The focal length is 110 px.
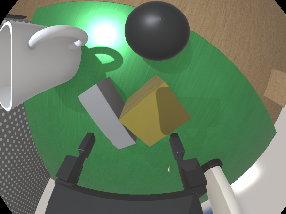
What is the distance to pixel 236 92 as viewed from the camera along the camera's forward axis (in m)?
0.15

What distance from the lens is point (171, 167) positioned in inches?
8.86

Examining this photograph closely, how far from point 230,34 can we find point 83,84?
5.207 ft

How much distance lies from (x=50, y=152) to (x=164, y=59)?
384mm

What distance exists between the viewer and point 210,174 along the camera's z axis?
0.20m

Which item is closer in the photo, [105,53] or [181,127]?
[105,53]

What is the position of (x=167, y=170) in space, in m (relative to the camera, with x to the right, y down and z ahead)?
(0.061, 0.162, 0.231)

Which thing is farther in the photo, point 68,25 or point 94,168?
point 94,168

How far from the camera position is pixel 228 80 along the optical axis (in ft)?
0.46

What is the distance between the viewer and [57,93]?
0.15 m

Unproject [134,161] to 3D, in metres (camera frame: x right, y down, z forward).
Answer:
(-0.019, 0.121, 0.212)

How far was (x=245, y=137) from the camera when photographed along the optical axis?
0.660ft

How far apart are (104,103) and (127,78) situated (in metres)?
0.05

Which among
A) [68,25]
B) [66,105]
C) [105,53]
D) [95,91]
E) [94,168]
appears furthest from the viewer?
[94,168]

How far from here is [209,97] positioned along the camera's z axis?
153 mm

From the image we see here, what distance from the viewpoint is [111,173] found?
0.779 ft

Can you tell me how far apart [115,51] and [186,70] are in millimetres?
102

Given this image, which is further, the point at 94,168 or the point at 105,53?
the point at 94,168

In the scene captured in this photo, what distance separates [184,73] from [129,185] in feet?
1.13

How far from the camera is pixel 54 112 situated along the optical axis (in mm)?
161

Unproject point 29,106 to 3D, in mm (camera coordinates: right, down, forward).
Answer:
(-289, -4, 155)

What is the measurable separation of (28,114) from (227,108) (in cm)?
47.8

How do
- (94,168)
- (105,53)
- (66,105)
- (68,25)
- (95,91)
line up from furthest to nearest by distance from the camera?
(94,168) > (66,105) > (105,53) > (95,91) > (68,25)
